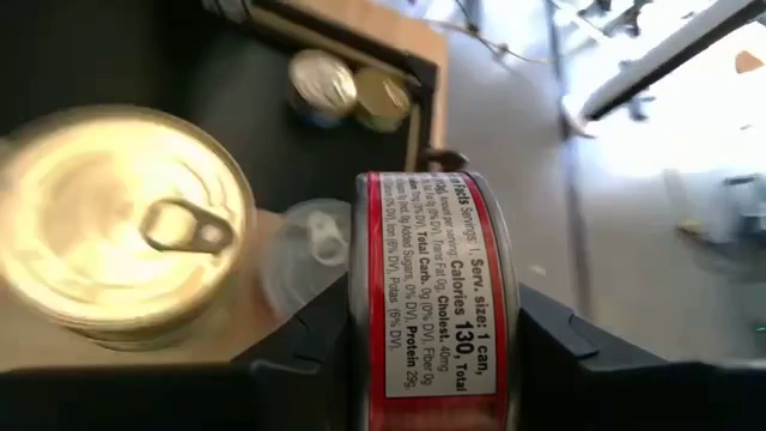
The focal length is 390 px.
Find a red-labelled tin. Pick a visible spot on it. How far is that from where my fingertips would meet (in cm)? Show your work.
Where the fingertips would meet: at (427, 281), depth ~ 10.9 cm
Red-labelled tin: at (433, 298), depth ~ 7.6 cm
Forward = object depth - fingertip depth = 7.6 - 10.9 = -3.3 cm
Right of the fingertips ~ -0.2 cm
Down from the fingertips ~ -0.2 cm
Straight-line distance = sqrt(forward**2 + right**2 + down**2) = sqrt((-3.3)**2 + (-0.2)**2 + (-0.2)**2) = 3.3 cm
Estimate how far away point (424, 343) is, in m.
0.073
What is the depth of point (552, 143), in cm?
211.9
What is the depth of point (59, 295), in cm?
12.7
